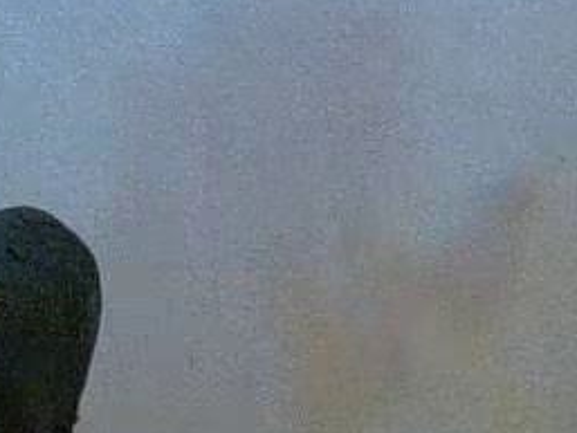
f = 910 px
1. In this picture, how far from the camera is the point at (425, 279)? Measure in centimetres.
About 24.3 cm
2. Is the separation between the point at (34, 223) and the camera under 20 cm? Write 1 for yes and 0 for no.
1
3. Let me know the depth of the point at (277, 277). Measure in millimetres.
About 248 mm
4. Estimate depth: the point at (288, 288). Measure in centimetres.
About 25.0 cm
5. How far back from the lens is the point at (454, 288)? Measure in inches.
About 9.6 in
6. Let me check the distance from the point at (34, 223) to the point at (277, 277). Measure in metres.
About 0.154 m
